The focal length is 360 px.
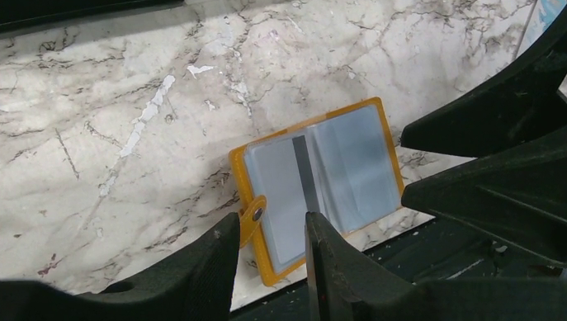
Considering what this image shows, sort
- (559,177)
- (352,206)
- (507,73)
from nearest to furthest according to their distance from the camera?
(559,177) → (507,73) → (352,206)

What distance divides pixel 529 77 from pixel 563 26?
29 mm

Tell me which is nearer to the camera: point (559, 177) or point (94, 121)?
point (559, 177)

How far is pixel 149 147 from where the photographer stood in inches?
9.41

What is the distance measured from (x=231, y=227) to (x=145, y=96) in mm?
150

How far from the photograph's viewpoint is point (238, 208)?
0.868ft

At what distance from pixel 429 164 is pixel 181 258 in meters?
0.31

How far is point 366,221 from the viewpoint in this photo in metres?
0.30

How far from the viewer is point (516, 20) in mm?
406

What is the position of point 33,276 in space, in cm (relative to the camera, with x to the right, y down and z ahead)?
(-14.9, 6.9, 21.0)

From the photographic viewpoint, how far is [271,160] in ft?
0.83

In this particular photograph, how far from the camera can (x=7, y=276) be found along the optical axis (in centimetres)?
20.5

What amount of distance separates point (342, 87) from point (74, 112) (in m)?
0.20

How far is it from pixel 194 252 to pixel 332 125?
205 mm

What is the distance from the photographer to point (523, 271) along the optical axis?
40.4 cm

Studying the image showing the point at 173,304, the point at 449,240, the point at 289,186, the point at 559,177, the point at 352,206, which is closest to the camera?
the point at 173,304

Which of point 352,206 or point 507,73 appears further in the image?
point 352,206

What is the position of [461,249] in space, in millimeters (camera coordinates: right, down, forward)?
(187, 94, 366)

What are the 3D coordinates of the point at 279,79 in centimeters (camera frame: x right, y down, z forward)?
(-0.3, -6.2, 28.0)

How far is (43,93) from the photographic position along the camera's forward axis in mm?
214

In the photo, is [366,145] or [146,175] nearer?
[146,175]

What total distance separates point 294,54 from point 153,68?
10.7 centimetres

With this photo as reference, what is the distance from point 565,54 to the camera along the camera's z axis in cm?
19.2
